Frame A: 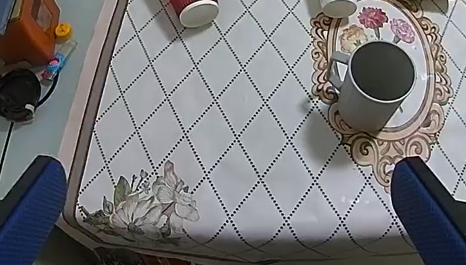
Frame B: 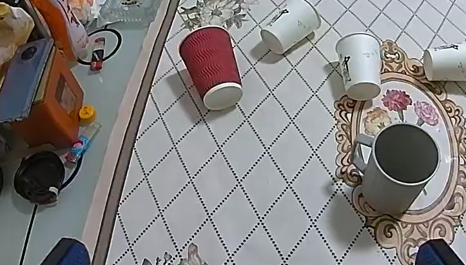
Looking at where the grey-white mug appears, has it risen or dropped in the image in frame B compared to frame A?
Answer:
dropped
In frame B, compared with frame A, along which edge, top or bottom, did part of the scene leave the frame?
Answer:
bottom
